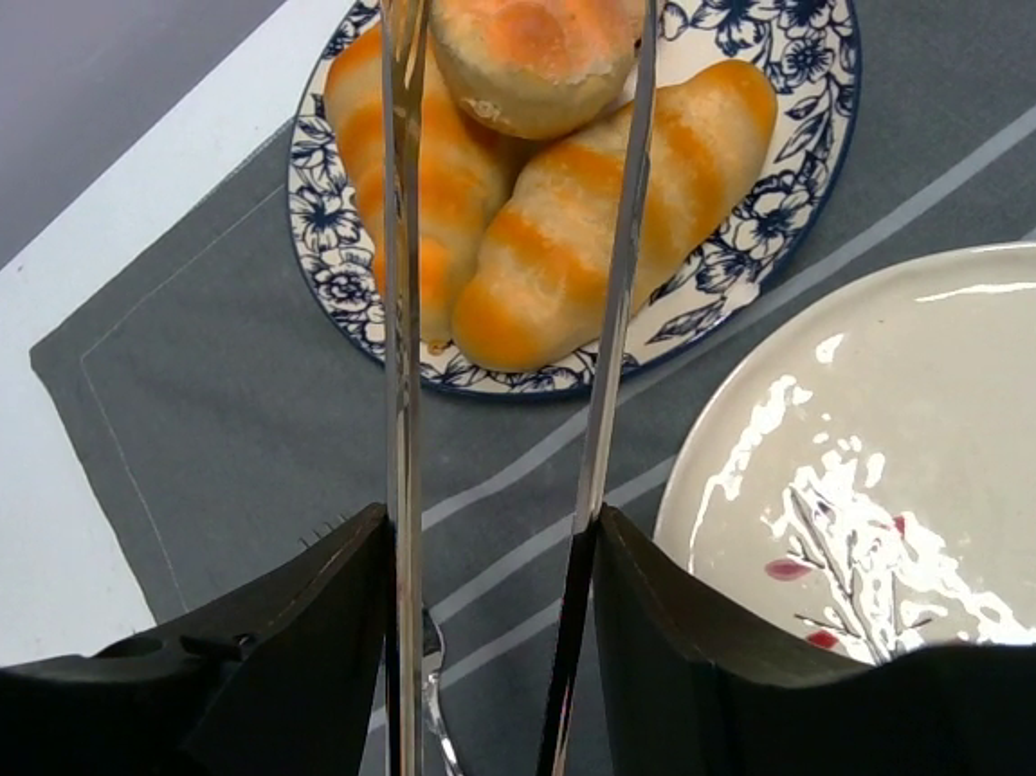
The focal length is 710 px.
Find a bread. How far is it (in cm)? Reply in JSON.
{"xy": [532, 54], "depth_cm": 19.5}
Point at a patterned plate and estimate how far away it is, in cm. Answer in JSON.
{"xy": [809, 126], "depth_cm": 22.7}
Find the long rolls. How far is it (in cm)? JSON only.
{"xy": [604, 225], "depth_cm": 21.7}
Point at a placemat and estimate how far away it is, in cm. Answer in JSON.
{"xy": [199, 413], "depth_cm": 30.3}
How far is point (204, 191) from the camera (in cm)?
33.5
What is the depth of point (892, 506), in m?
0.205
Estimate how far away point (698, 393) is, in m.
0.233
